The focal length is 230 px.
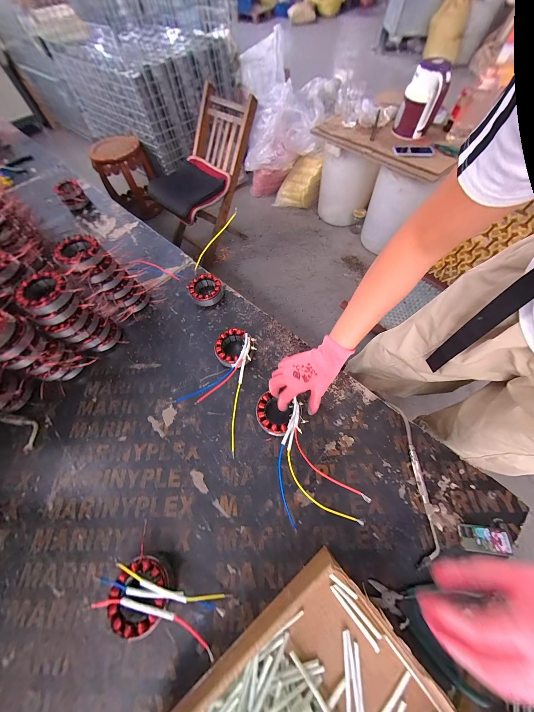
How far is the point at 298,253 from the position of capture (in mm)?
1463

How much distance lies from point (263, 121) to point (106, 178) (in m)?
1.02

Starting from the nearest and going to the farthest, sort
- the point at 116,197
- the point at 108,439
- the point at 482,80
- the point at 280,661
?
the point at 280,661
the point at 108,439
the point at 482,80
the point at 116,197

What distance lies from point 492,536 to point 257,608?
37.7 cm

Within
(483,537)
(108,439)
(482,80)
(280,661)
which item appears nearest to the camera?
(280,661)

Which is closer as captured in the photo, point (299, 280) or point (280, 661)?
point (280, 661)

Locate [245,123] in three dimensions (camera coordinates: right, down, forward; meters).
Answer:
(-0.097, -1.056, 1.049)

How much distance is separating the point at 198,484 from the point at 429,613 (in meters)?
0.35

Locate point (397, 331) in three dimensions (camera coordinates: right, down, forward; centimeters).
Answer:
(34.7, -6.6, 61.4)

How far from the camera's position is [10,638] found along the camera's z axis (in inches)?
13.76

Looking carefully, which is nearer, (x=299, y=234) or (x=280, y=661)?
(x=280, y=661)

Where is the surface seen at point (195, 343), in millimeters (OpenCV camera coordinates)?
(-175, -30, 570)

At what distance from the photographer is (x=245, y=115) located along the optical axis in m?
1.05

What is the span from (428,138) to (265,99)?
0.99 metres

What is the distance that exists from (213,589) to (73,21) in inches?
109.09

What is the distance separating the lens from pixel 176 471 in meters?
0.44

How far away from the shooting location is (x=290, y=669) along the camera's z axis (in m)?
0.31

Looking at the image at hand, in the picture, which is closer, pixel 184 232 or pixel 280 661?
pixel 280 661

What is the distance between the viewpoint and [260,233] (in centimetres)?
154.3

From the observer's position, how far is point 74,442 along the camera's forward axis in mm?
478

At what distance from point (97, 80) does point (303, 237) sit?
1466mm

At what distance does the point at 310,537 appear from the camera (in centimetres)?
38.0

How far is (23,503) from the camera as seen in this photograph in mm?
434
